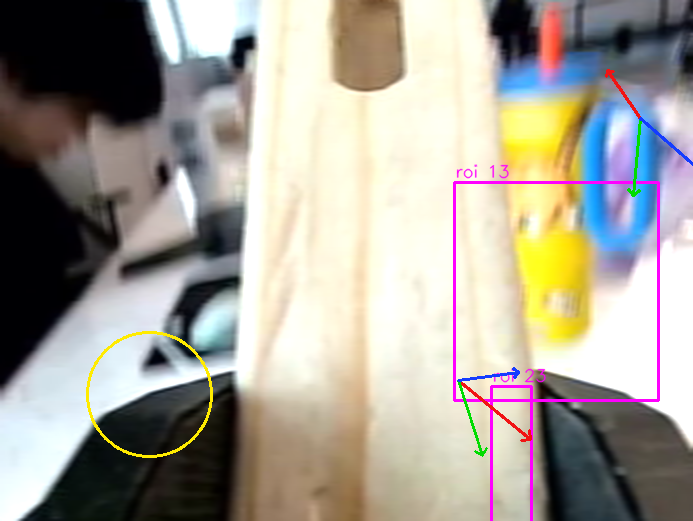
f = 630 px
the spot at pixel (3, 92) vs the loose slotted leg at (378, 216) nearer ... The loose slotted leg at (378, 216).
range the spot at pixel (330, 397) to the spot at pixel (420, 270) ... 2.2 centimetres.
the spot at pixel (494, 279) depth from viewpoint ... 8.6 centimetres.
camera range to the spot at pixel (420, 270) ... 8.8 centimetres.
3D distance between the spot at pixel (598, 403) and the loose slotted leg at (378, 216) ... 4.1 centimetres.
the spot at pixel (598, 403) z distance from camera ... 7.0 centimetres.
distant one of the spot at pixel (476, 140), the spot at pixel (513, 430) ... The spot at pixel (476, 140).
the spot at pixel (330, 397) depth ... 8.0 centimetres.
